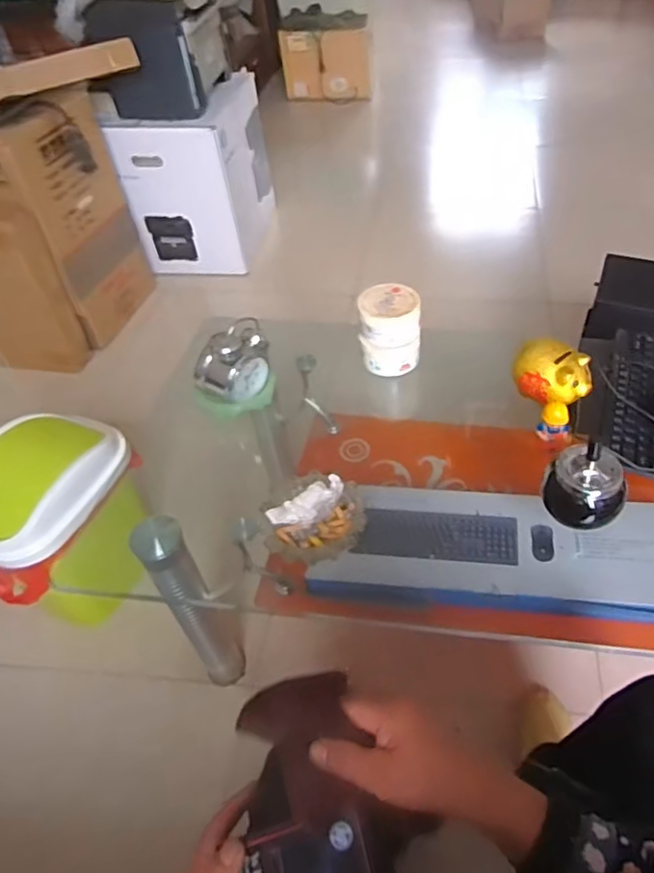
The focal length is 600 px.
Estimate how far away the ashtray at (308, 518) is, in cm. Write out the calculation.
Edges: (264, 518), (365, 518)
Physical size ≈ 13.1 cm
Apparent size = 365 − 264 = 101 px
Depth = focal length × physical size / apparent size = 600 × 13.1 / 101 = 77.8 cm
